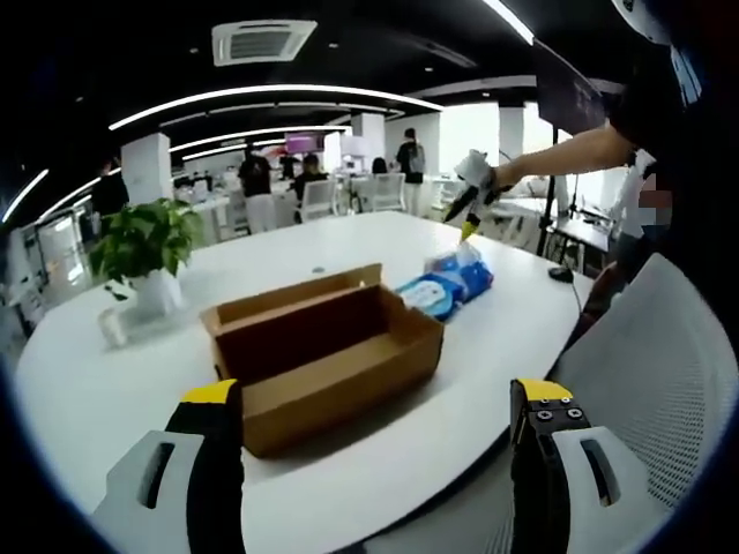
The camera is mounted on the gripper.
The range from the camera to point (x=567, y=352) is 13 in.
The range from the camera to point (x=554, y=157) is 14 in.
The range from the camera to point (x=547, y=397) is 3 in.
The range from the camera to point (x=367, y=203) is 135 in.
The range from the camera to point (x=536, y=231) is 93 in.
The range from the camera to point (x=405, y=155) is 136 in.
